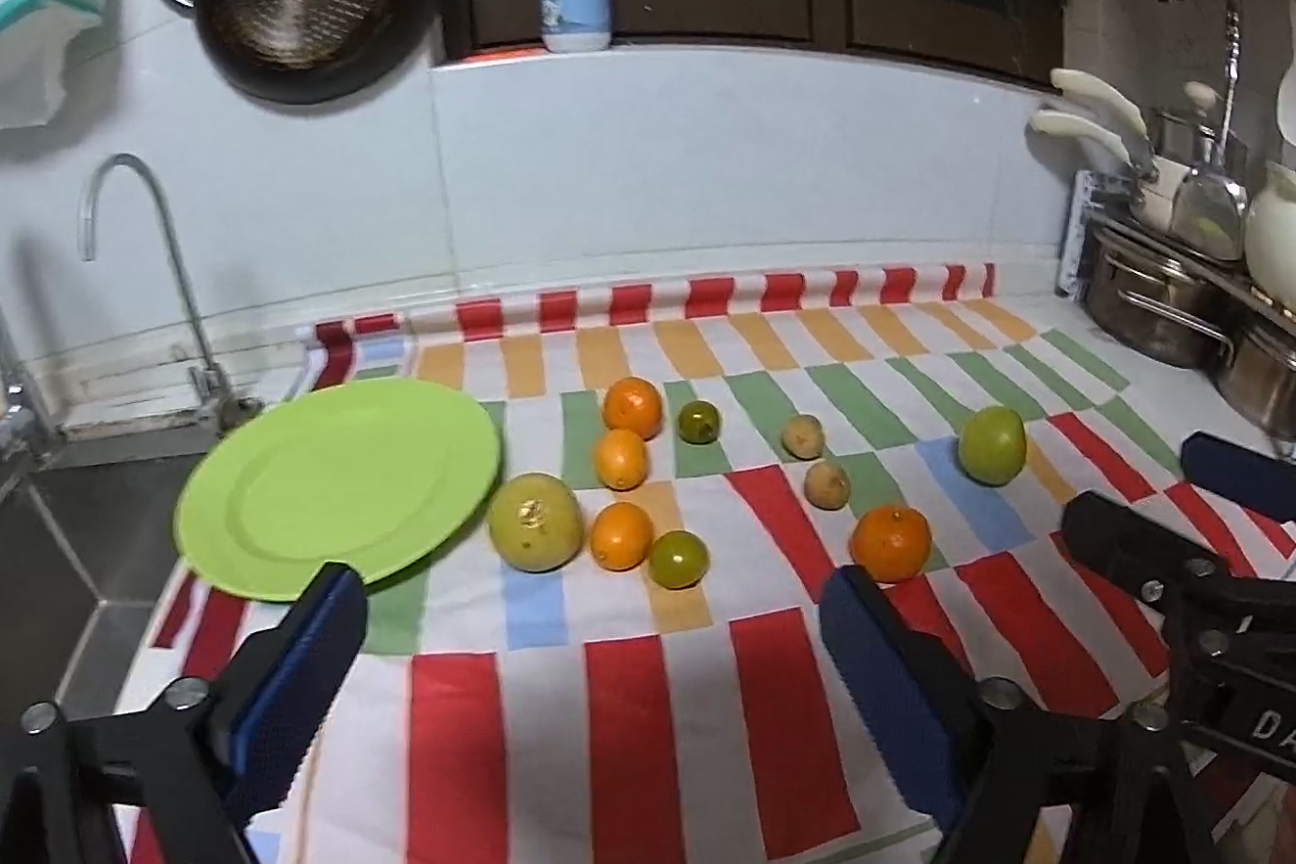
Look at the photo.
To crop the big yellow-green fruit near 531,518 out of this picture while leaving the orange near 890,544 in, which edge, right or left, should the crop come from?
Left.
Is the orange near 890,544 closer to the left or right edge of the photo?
Right.
